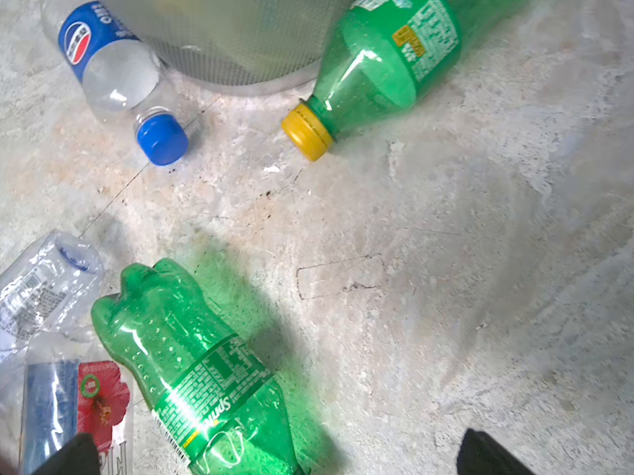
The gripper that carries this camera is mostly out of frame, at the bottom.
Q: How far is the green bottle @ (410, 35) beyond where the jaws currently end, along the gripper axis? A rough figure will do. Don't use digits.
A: Fourteen centimetres.
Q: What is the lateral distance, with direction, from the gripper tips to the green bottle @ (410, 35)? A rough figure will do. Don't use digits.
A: Right: seven centimetres.
